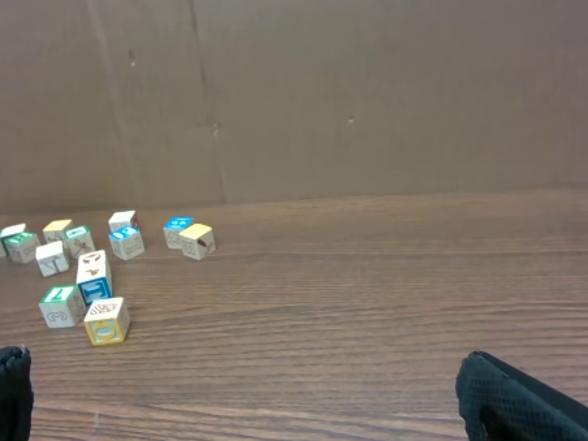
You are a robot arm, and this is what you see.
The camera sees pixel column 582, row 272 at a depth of 42 cm.
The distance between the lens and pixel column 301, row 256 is 49 cm.
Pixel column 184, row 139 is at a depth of 61 cm.
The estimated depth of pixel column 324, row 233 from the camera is 53 cm.
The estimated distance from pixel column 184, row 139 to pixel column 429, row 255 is 37 cm.
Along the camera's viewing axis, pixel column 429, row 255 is 47 cm out.
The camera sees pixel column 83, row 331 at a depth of 40 cm.
